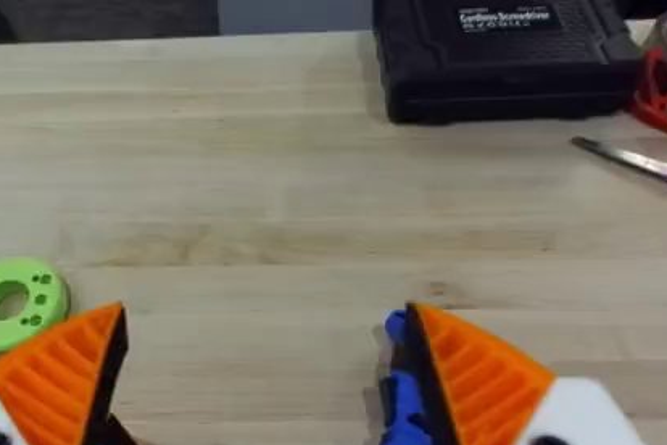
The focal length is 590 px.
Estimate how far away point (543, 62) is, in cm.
53.4
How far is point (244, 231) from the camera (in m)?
0.529
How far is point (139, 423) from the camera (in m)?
0.441
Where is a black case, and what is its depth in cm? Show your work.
Pixel: (484, 58)
Edges: (381, 62), (642, 62)
Size in pixels = 642 - 381 = 261 px
Physical size ≈ 23.1 cm
Distance = focal length · physical size / size in pixels = 590 · 23.1 / 261 = 52.2 cm
